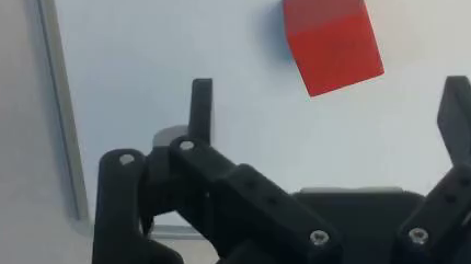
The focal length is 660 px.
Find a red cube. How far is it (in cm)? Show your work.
Position in the image: (332, 34)
Edge pixels: (288, 48), (370, 23)
Size in the image = sqrt((370 - 288)^2 + (48 - 23)^2) = 86 px
Physical size: about 4.9 cm
Depth = focal length * physical size / size in the image = 660 * 4.9 / 86 = 37.6 cm
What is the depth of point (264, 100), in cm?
49.3
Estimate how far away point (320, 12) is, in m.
0.400
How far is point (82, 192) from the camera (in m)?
0.557
